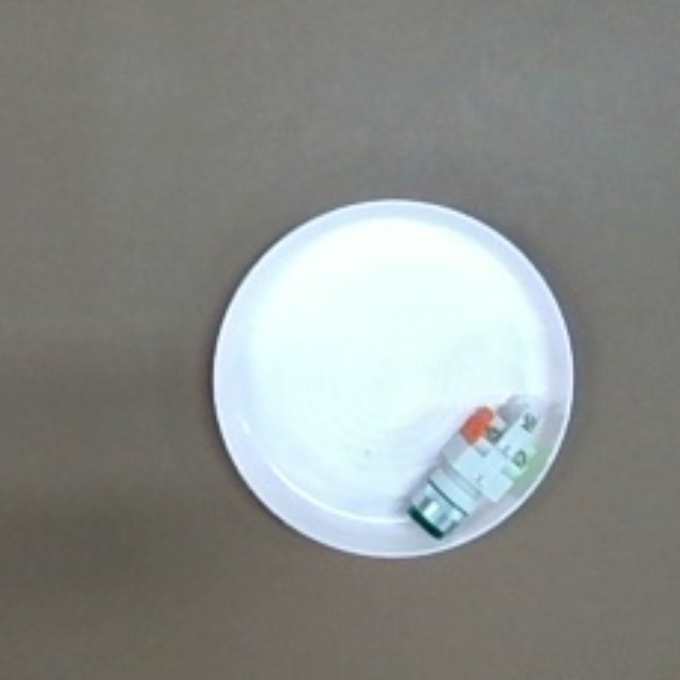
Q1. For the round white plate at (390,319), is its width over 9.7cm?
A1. yes

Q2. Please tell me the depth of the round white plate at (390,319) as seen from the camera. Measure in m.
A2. 0.601m from the camera.

